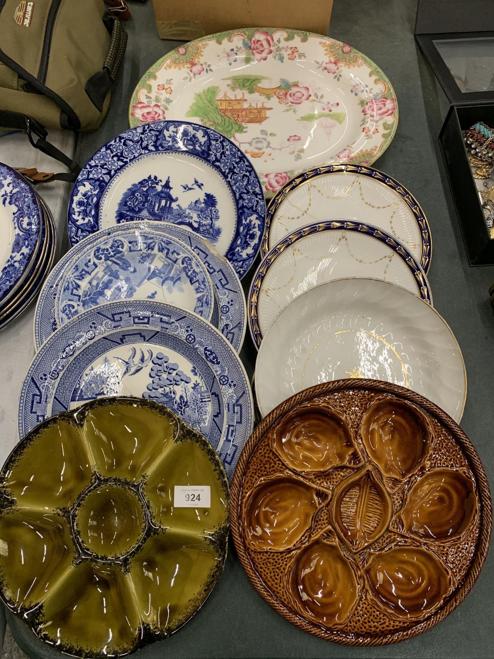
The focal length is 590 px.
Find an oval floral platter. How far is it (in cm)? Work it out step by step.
Position in the image: (275, 99)
Edge pixels: (141, 79), (396, 116)
Size in pixels = √((396 - 141)² + (116 - 79)²) = 258 px
True size ≈ 38.2 cm
Depth = focal length × true size / size in pixels = 590 × 38.2 / 258 = 87.4 cm
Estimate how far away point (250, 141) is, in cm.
85.2
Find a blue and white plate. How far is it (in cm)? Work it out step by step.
Position in the image: (145, 371)
Edge pixels: (36, 355), (249, 387)
Size in pixels = √((249 - 36)² + (387 - 355)²) = 215 px
True size ≈ 22.7 cm
Depth = focal length × true size / size in pixels = 590 × 22.7 / 215 = 62.3 cm
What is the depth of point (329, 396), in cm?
54.4
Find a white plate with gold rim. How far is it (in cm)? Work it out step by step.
Position in the image: (360, 345)
Edge pixels: (263, 340), (460, 350)
Size in pixels = √((460 - 263)² + (350 - 340)²) = 197 px
True size ≈ 22.2 cm
Depth = focal length × true size / size in pixels = 590 × 22.2 / 197 = 66.5 cm
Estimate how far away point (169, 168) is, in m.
0.763
